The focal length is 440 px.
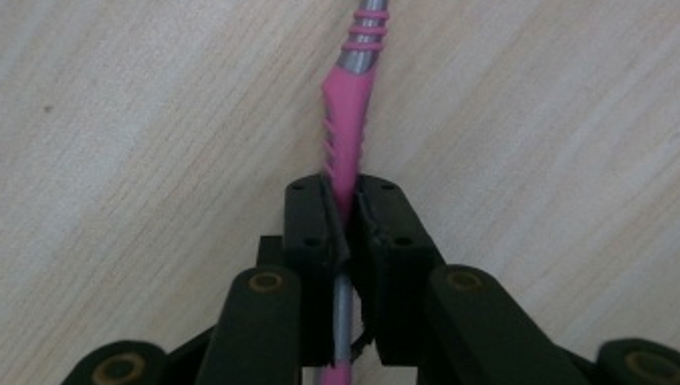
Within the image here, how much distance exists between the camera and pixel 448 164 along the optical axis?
0.11 metres

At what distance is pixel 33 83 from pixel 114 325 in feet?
0.20

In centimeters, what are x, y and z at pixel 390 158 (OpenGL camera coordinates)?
(1.2, 0.9, -11.1)

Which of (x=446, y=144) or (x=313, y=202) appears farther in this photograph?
(x=446, y=144)

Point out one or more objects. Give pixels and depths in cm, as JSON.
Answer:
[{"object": "pink toothbrush", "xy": [344, 132], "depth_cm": 8.9}]

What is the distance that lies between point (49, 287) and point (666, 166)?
16.3 cm

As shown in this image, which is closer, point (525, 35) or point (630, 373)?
point (630, 373)

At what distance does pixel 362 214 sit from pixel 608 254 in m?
0.08

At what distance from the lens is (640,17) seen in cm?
11.4

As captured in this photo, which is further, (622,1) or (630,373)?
(622,1)

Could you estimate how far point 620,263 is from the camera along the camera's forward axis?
12.6 cm

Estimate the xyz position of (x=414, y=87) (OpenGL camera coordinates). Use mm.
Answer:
(18, 26, -108)

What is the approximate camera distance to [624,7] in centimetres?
11.3

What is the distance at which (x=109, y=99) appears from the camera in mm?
97

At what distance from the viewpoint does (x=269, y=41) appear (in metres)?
0.10

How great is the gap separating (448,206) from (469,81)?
1.25 inches

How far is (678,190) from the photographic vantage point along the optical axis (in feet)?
0.41

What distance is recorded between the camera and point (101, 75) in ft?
0.31
